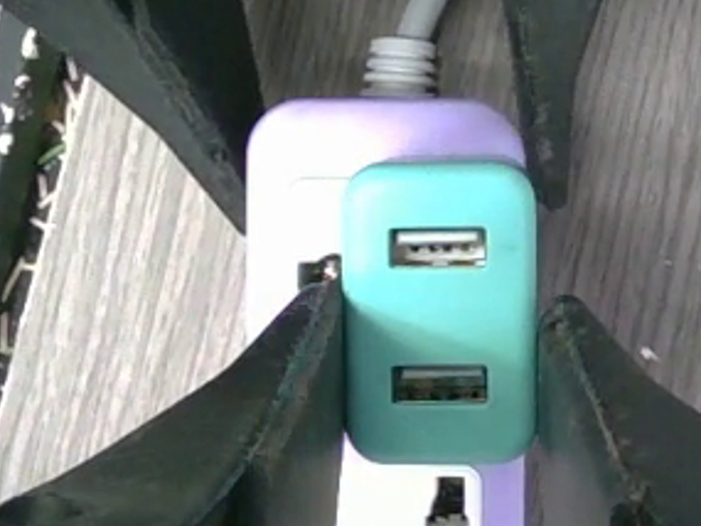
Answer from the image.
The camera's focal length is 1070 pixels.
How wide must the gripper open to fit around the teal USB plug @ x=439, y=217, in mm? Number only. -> 24
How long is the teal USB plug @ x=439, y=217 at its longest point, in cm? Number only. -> 4
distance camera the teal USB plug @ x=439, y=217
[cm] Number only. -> 14
